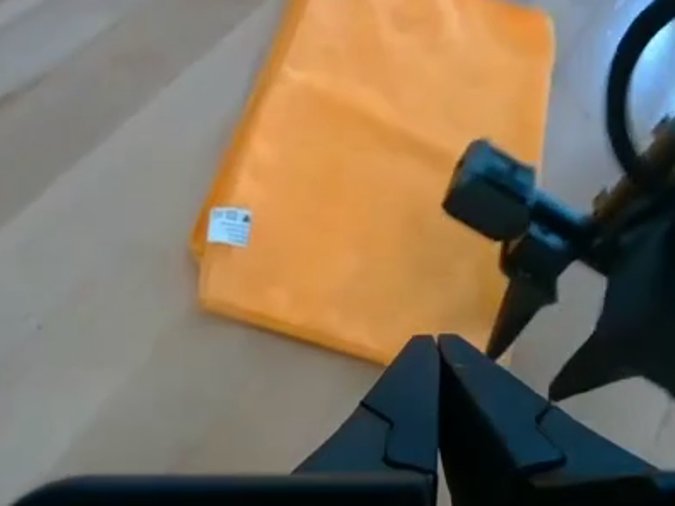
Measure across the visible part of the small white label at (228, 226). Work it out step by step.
Actual size ≈ 2.3 cm
Opposite edges: (207, 226), (250, 226)
Size in the image = 250 − 207 = 43 px
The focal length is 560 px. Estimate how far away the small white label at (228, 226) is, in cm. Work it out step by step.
Distance = focal length × actual size / size in the image = 560 × 2.3 / 43 = 30.0 cm
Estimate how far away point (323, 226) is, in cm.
32.7
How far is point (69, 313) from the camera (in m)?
0.266
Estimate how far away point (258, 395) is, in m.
0.285
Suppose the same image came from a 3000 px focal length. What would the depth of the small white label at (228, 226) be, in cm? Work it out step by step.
Distance = focal length × actual size / size in the image = 3000 × 2.3 / 43 = 160.5 cm
